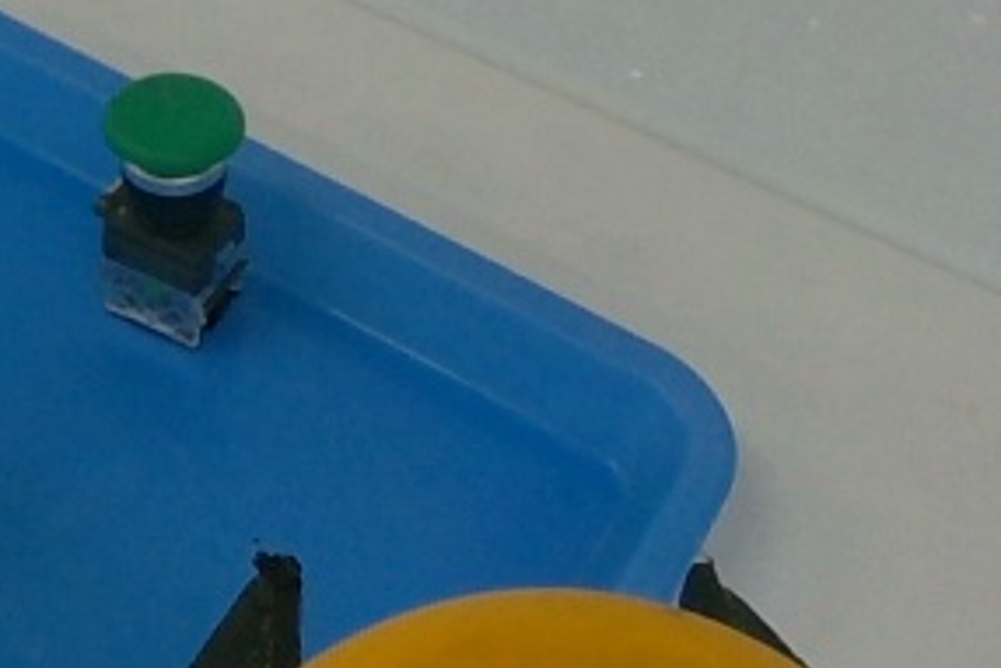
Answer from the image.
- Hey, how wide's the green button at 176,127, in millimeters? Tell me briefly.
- Side to side, the width of the green button at 176,127 is about 37 mm.
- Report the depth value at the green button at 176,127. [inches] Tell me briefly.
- The range from the camera to the green button at 176,127 is 14.7 in.
